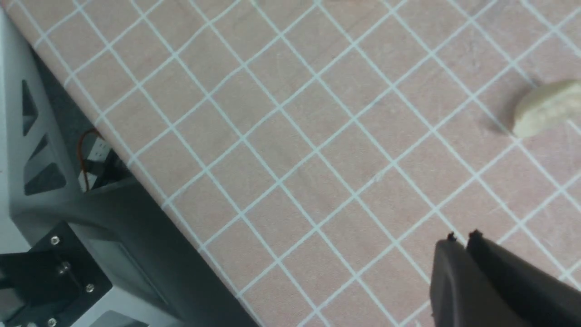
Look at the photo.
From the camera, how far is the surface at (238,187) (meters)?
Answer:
approx. 0.336m
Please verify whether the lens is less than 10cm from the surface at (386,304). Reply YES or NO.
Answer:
NO
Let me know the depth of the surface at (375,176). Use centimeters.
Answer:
approx. 32.5cm
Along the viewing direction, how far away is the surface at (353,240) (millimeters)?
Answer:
approx. 321mm
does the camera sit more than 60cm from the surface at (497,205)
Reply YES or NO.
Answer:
NO
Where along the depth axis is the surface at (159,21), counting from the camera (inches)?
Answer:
approx. 14.2in
